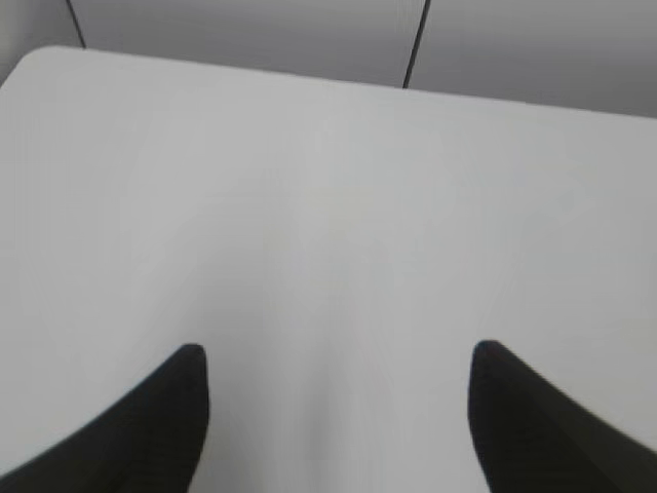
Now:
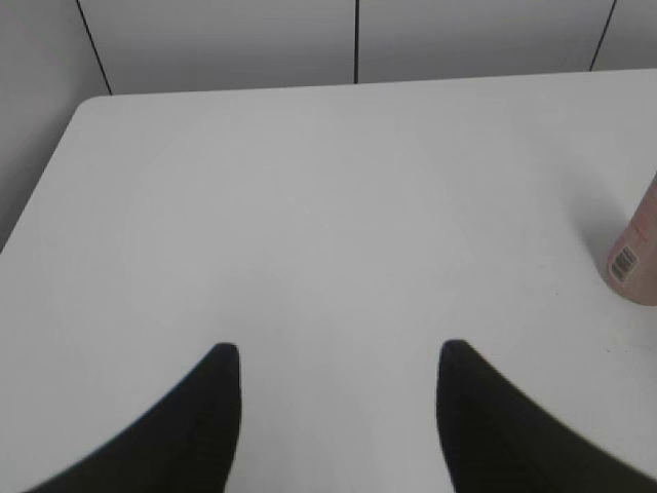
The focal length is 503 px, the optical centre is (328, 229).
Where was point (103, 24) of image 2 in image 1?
out of view
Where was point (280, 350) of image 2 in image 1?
out of view
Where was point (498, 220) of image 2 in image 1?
[581, 377]
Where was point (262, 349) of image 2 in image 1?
out of view
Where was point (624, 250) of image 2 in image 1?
out of view
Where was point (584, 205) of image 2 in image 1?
out of view
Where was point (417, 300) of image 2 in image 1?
out of view
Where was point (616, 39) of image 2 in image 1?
out of view
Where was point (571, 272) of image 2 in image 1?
out of view
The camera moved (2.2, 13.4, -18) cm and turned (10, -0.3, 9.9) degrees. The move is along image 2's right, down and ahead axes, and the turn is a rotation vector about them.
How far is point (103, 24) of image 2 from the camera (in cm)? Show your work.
In image 1: out of view, so can't triangulate
Depth by eye ≈ 69.5 cm
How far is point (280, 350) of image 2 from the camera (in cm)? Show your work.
In image 1: out of view, so can't triangulate
Depth by eye ≈ 40.0 cm
